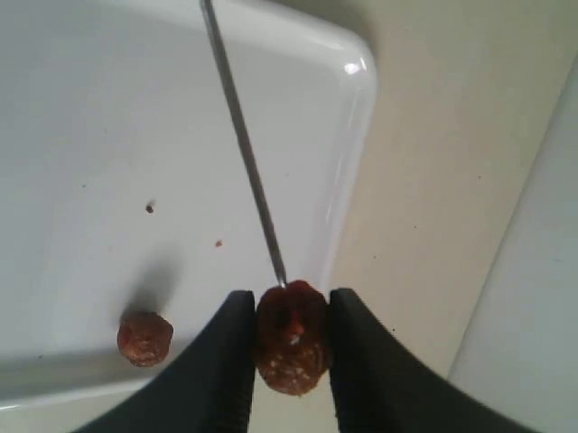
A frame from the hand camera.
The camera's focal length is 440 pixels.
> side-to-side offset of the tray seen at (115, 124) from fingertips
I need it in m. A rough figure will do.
0.07 left
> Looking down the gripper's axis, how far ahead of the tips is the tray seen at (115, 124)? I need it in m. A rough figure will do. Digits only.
0.09
